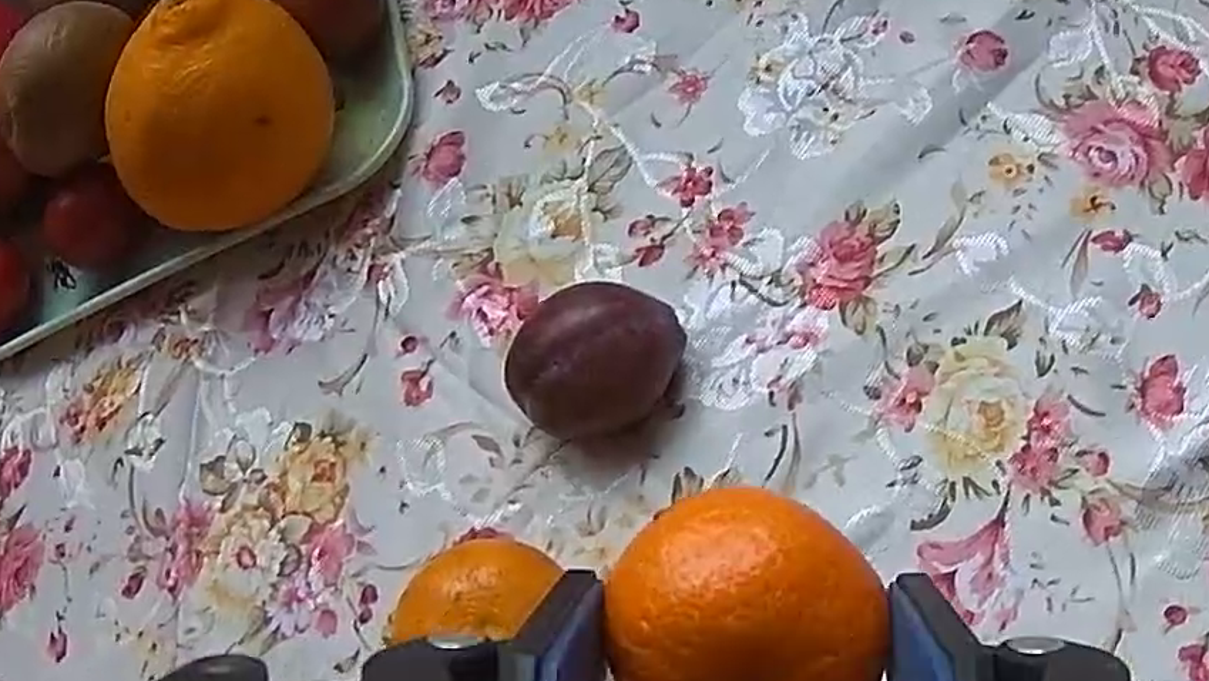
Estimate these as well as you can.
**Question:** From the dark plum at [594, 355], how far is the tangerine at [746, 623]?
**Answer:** Roughly 12cm.

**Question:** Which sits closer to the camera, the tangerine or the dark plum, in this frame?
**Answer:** The tangerine, by the look of it.

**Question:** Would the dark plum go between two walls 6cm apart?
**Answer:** Yes

